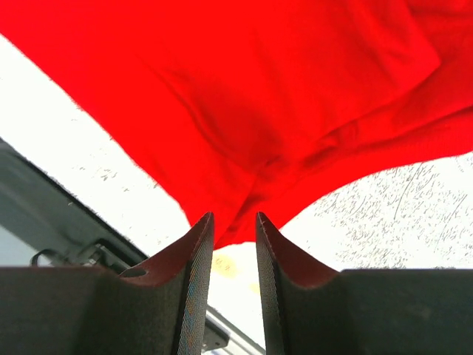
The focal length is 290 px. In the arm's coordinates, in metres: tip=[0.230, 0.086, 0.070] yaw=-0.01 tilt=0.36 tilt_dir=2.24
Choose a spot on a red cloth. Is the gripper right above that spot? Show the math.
Red cloth: pixel (253, 105)
Where the gripper would land: (252, 168)
Gap right in the picture ≈ -0.001 m
Gap up in the picture ≈ 0.042 m
Picture right, in the arm's axes = (cos(yaw), sin(yaw)) = (cos(-0.01), sin(-0.01)) = (1.000, -0.010)
Picture up, in the arm's axes = (-sin(yaw), cos(yaw)) = (0.010, 1.000)
Move = gap right × picture right + gap up × picture up = -0.001 × (1.000, -0.010) + 0.042 × (0.010, 1.000) = (-0.001, 0.042) m
Target = tip + move = (0.230, 0.086) + (-0.001, 0.042) = (0.229, 0.128) m
Distance to move = √((-0.001)² + 0.042²) = 0.042 m
Lined up (within 0.02 m)? 0.042 ≥ 0.02, so no
